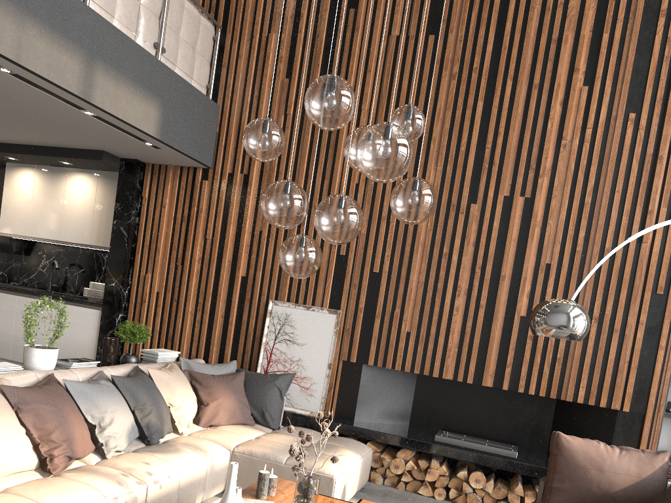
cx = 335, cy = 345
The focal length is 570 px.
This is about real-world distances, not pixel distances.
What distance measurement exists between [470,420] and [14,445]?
3.81 meters

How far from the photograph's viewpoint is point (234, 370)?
5204 mm

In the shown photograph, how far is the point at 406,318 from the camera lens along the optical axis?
16.6 feet

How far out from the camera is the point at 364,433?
5054mm

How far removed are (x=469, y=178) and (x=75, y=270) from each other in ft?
15.3

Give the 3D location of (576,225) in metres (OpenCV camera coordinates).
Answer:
(1.96, -0.97, 4.66)

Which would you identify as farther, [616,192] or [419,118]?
[616,192]

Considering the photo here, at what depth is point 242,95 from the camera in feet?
18.2

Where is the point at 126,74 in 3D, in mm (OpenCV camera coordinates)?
(-1582, -2045, 4334)

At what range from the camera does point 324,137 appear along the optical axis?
5.29m

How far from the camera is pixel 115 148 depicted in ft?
17.8

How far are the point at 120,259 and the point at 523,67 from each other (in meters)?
4.15

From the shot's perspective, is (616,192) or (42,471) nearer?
(42,471)

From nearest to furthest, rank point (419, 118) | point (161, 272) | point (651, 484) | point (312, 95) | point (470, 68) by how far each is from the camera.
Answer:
point (312, 95), point (419, 118), point (651, 484), point (470, 68), point (161, 272)

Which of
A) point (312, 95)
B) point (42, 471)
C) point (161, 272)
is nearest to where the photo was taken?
point (312, 95)

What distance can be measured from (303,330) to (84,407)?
7.51 feet

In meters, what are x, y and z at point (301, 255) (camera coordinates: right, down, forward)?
(-0.18, -0.47, 3.02)

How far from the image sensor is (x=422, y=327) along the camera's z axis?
5.04 metres

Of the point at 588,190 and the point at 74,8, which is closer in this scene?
the point at 74,8

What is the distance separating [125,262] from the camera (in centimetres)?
586

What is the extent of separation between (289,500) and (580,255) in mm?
3074

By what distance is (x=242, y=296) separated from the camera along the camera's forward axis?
5591mm

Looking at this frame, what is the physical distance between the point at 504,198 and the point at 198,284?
300cm
